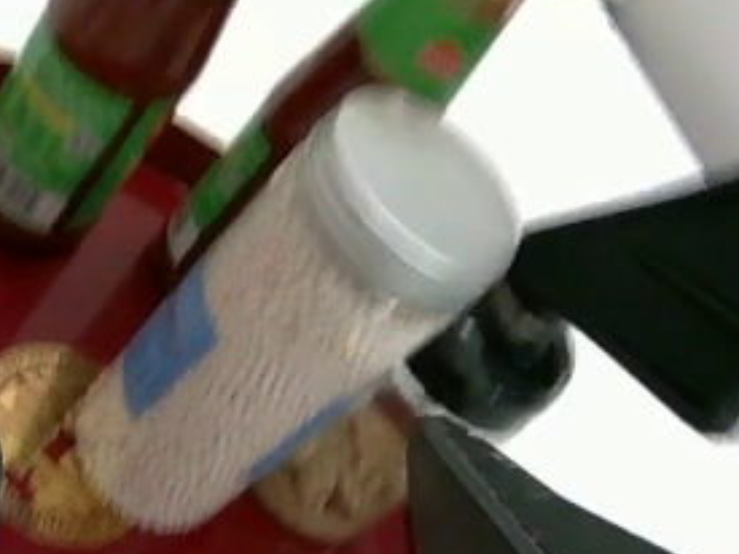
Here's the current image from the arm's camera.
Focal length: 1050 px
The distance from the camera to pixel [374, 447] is 14.0 in.
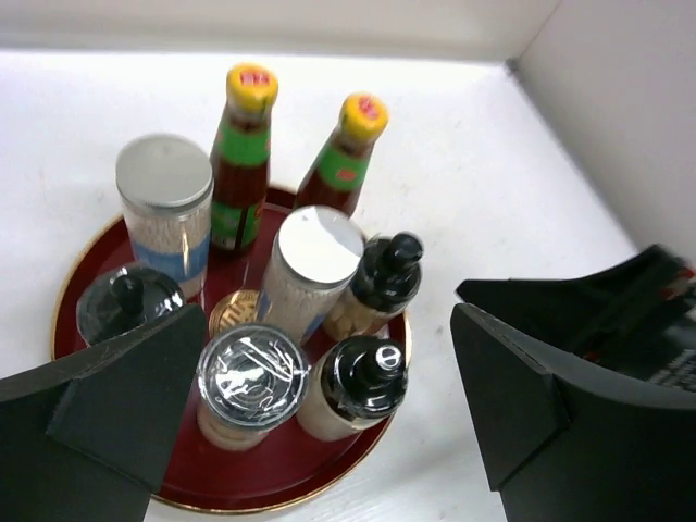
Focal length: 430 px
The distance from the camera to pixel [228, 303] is 15.5 in.
